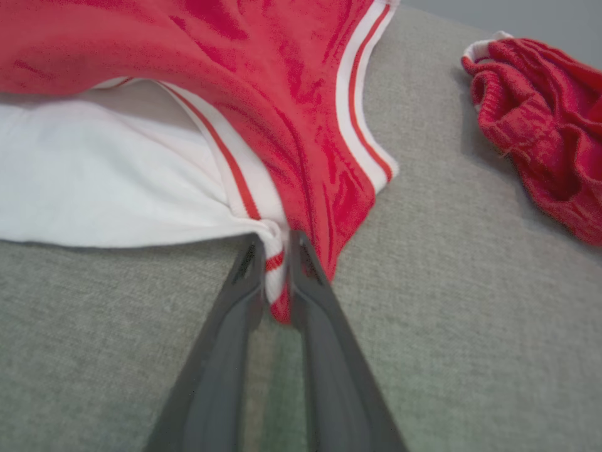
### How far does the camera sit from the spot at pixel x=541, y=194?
The spot at pixel x=541, y=194 sits about 14.4 centimeters away.

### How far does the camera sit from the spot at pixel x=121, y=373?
The spot at pixel x=121, y=373 sits about 8.0 centimeters away.

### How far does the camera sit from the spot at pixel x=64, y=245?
The spot at pixel x=64, y=245 sits about 9.1 centimeters away.

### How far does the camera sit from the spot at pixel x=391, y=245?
The spot at pixel x=391, y=245 sits about 11.9 centimeters away.

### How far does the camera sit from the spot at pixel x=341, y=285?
The spot at pixel x=341, y=285 sits about 10.6 centimeters away.

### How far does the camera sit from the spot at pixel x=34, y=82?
The spot at pixel x=34, y=82 sits about 10.8 centimeters away.

